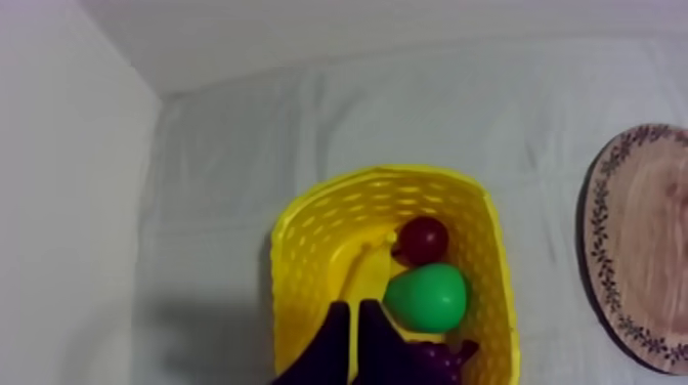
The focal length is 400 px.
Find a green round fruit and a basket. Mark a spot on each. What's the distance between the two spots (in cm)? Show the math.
Green round fruit: at (426, 296), depth ~ 34.2 cm
Basket: at (356, 206), depth ~ 36.9 cm
Offset across the image ~ 10.1 cm
Depth offset = 36.9 - 34.2 = 2.7 cm
Distance = sqrt(offset across the image**2 + depth offset**2) = sqrt(10.1**2 + 2.7**2) = 10.5 cm
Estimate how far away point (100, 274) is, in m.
0.375
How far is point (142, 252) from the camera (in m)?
0.459
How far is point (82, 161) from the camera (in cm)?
37.1
